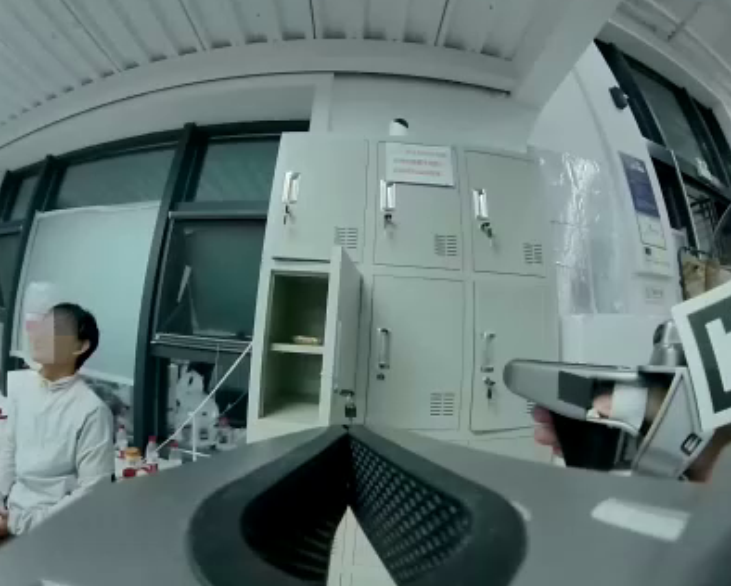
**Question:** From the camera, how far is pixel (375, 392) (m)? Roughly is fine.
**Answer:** 0.7 m

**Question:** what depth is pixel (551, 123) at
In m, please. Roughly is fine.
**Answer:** 1.5 m

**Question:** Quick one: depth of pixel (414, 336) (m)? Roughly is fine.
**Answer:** 0.7 m

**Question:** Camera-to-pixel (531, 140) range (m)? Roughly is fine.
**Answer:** 1.4 m

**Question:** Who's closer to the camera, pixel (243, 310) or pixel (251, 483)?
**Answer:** Pixel (251, 483)

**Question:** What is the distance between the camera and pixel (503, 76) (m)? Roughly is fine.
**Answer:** 1.4 m

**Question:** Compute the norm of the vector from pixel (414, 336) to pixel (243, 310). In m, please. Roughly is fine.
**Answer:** 1.2 m

